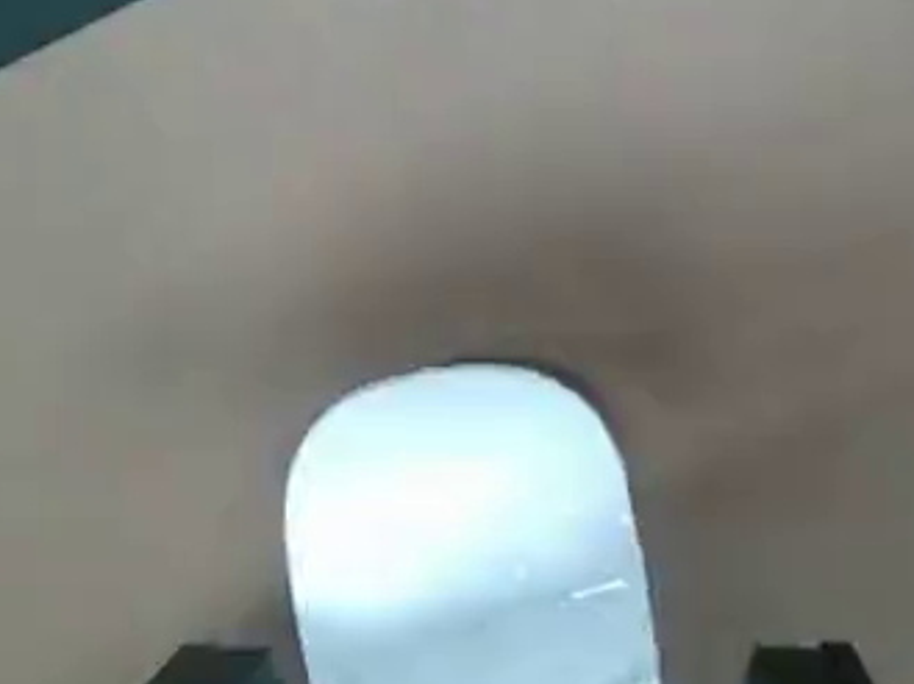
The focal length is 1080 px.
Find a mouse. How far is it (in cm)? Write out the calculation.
Location: (468, 593)
Endpoints: (309, 683), (650, 619)
Size in the image = √((650 - 309)² + (683 - 619)²) = 347 px
Real size ≈ 5.8 cm
Distance from the camera = focal length · real size / size in the image = 1080 · 5.8 / 347 = 18.1 cm
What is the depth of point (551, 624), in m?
0.175
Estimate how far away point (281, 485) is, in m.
0.191
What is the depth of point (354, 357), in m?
0.185
